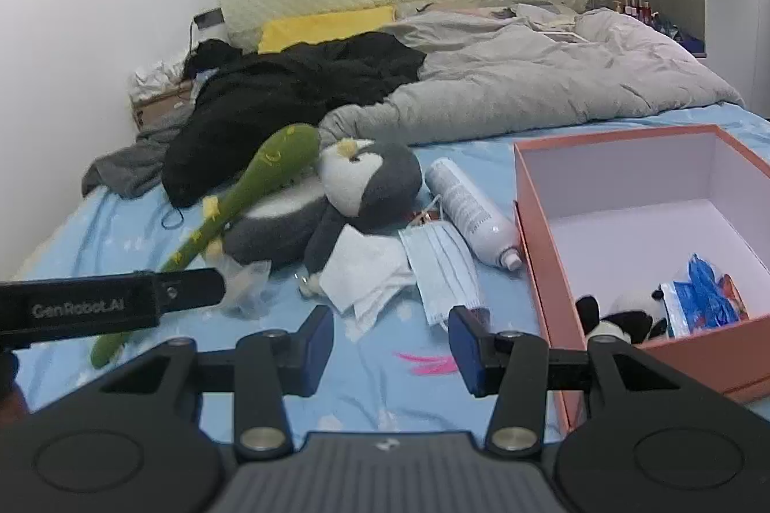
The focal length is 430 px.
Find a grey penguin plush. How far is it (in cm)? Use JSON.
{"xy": [365, 185], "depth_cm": 56.7}
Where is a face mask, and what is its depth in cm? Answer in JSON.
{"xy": [442, 263], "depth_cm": 48.9}
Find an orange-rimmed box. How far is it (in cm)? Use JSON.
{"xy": [612, 211], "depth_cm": 54.3}
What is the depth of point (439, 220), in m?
0.56
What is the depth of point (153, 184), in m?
0.91
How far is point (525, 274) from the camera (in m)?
0.48
